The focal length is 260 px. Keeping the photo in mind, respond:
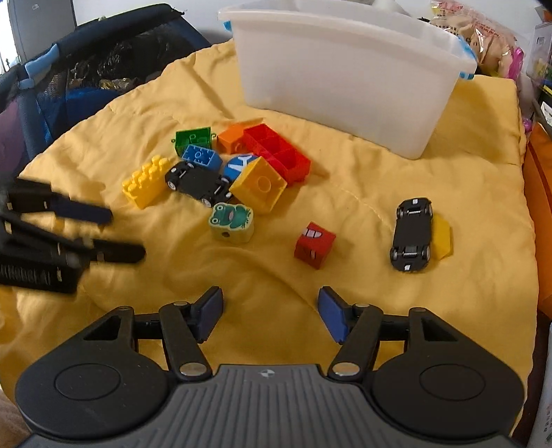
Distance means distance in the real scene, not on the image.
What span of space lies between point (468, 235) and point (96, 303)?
1.028 feet

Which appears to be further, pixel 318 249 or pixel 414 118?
pixel 414 118

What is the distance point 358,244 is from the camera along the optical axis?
190 mm

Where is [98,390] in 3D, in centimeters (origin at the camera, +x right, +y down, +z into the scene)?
(-3.8, 3.5, 3.7)

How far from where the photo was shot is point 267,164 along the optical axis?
0.666 feet

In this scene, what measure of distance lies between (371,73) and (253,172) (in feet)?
0.513

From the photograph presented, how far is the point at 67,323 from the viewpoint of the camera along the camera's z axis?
0.136 meters

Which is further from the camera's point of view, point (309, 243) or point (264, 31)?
point (264, 31)

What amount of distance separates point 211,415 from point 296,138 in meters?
0.257

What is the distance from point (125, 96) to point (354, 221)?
41.8cm

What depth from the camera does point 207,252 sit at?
0.603 ft

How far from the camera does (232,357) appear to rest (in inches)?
5.40

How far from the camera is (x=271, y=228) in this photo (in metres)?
0.200

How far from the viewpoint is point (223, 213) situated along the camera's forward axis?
191mm

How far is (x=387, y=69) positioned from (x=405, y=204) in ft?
0.429

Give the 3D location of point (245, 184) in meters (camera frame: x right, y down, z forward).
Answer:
(-0.022, -0.029, 0.190)

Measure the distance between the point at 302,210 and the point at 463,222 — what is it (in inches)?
6.17

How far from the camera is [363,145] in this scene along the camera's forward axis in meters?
0.247

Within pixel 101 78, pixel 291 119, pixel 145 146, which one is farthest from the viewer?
pixel 101 78

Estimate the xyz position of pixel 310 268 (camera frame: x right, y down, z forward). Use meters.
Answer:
(0.024, 0.031, 0.179)

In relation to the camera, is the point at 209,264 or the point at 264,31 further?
the point at 264,31

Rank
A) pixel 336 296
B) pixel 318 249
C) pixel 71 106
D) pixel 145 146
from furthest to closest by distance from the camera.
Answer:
1. pixel 71 106
2. pixel 145 146
3. pixel 318 249
4. pixel 336 296

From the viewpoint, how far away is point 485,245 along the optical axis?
0.183m
